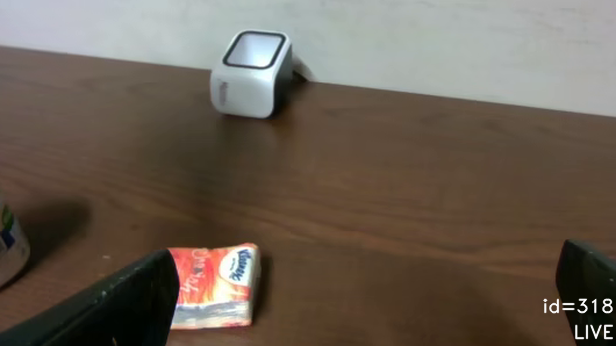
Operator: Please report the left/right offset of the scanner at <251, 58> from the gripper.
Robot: 15 centimeters left
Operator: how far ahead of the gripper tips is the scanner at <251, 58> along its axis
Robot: approx. 42 centimeters
